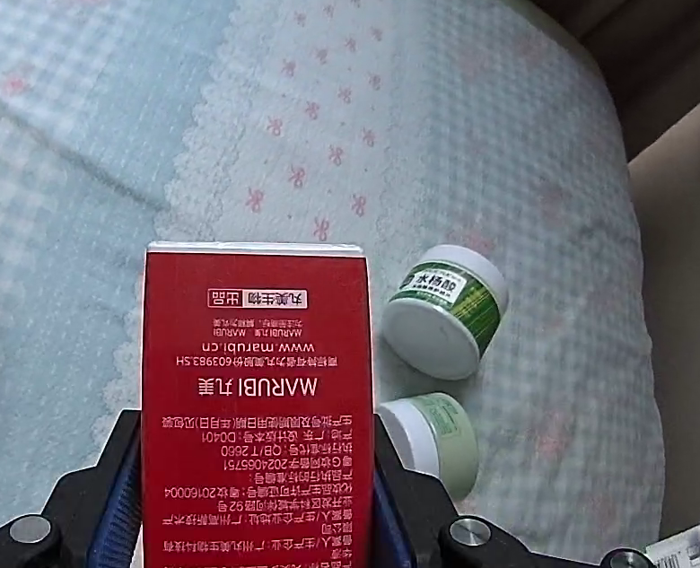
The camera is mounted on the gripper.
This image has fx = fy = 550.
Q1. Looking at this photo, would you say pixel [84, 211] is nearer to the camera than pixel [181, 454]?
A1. No.

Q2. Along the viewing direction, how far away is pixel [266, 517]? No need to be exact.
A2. It's 9 centimeters away.

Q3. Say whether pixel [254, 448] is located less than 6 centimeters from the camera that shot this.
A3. No.

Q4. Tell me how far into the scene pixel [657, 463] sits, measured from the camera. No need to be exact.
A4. 48 centimeters from the camera.

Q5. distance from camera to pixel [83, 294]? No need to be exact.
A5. Roughly 27 centimeters from the viewpoint.

